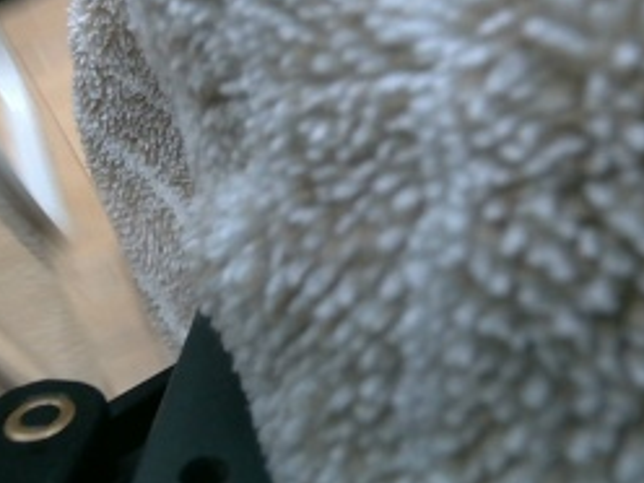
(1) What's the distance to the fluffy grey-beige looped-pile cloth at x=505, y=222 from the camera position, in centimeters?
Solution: 4.7 cm from the camera.
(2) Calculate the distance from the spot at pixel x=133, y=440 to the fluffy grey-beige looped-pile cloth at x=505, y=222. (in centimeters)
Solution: They're about 5.5 cm apart.
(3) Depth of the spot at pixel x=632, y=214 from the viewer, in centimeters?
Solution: It's 4.5 cm away.
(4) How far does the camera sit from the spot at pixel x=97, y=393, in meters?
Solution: Somewhere near 0.071 m.
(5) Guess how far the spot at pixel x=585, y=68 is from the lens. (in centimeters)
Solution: It's about 4.6 cm away.
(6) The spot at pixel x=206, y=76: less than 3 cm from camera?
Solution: No.
